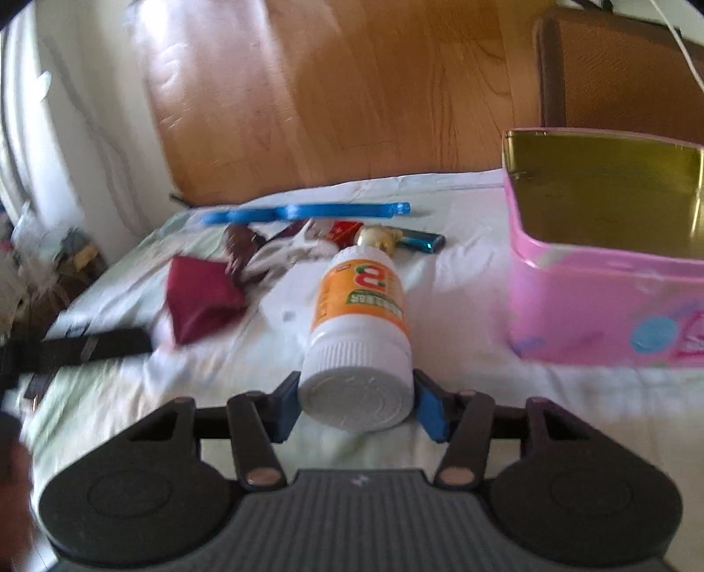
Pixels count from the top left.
farther from camera: the surface at x=531, y=375 than the surface at x=248, y=163?
(1) No
(2) Yes
1
How far is the surface at x=296, y=333 from where the picture was taken?
(1) 220 mm
(2) 49 mm
(3) 103 mm
1
Which one is deeper in the image, the surface at x=380, y=436 or the surface at x=315, y=209?
(1) the surface at x=315, y=209
(2) the surface at x=380, y=436
1
Estimate depth: the surface at x=505, y=298.
(1) 697 mm
(2) 1305 mm
(3) 372 mm
(4) 199 mm
4
What is the distance between the camera and the surface at x=588, y=280?
(1) 212 mm
(2) 116 mm
2
Please give distance of the surface at x=531, y=375 from the surface at x=296, y=333.
(1) 547 mm
(2) 286 mm
(3) 1045 mm
(4) 150 mm
4
